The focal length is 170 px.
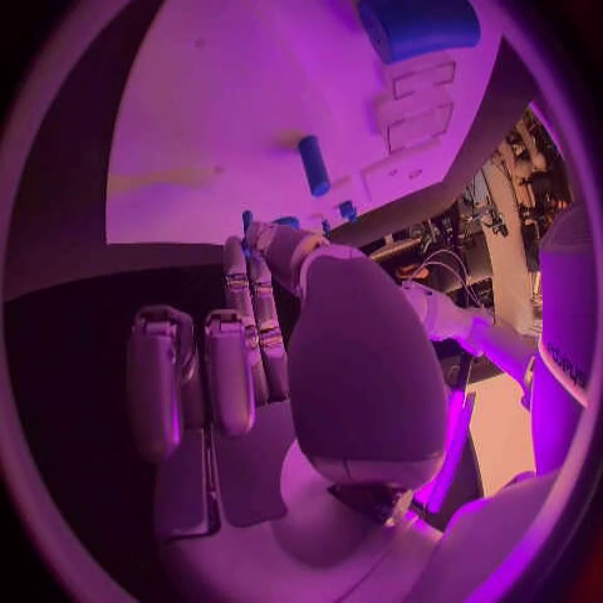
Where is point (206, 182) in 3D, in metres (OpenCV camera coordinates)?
(-0.083, -0.087, 0.127)

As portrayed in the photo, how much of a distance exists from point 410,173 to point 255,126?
22.9cm

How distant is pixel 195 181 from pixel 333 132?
127 millimetres

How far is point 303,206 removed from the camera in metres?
0.23

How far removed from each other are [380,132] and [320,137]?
0.205 ft

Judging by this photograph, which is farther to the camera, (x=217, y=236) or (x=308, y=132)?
(x=217, y=236)

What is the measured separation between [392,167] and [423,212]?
1.384 feet

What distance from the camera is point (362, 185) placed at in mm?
211

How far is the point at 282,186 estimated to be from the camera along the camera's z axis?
174 millimetres

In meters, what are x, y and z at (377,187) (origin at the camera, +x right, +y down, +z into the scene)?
(0.124, -0.141, 0.222)

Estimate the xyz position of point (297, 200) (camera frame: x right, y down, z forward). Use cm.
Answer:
(0.0, -10.9, 21.3)

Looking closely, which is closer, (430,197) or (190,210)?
(190,210)

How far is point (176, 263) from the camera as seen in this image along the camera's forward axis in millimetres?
259

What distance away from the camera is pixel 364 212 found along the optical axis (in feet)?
1.06

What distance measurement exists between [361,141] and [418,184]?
0.637 ft

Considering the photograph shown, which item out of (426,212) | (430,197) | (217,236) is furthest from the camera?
(426,212)

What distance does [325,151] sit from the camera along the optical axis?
138 mm

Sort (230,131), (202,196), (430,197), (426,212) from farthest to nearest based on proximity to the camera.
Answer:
(426,212) > (430,197) > (202,196) > (230,131)

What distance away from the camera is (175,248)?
0.22m

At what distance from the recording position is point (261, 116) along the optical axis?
8.8 centimetres

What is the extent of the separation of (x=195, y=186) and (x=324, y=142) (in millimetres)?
123

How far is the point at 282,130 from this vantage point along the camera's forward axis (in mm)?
104

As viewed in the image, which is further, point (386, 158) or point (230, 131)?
point (386, 158)
